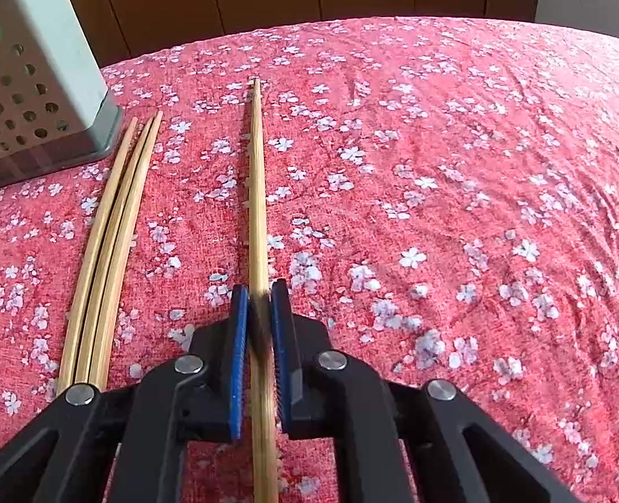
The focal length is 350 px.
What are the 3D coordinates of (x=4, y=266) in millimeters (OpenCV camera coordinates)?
(-170, 15, 145)

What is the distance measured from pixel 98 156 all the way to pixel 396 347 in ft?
0.644

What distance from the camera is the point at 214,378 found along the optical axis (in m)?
0.079

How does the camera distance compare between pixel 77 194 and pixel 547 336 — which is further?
pixel 77 194

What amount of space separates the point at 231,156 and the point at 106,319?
0.105 meters

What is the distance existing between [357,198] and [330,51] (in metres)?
0.151

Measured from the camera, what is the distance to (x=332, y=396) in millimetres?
77

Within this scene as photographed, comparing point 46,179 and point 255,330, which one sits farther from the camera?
point 46,179

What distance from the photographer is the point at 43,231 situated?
0.158 meters

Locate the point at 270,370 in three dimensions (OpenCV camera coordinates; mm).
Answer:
(-12, 41, 117)

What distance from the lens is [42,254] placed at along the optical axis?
0.149 m

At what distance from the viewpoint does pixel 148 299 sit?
135 millimetres

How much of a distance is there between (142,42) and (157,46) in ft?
0.199

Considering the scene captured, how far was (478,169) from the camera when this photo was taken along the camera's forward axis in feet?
0.545

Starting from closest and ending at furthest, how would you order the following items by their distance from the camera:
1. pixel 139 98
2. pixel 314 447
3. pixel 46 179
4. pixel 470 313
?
pixel 314 447 < pixel 470 313 < pixel 46 179 < pixel 139 98

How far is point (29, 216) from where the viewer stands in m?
0.165

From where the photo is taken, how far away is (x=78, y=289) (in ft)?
0.436

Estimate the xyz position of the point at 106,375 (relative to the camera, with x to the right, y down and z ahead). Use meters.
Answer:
(-0.077, 0.051, 0.116)

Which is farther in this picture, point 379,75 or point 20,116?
point 379,75

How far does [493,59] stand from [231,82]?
0.214 meters

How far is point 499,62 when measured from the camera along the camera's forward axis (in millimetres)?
228

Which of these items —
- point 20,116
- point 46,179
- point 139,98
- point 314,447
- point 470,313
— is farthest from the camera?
point 139,98

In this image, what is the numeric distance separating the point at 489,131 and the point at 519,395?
0.479 ft
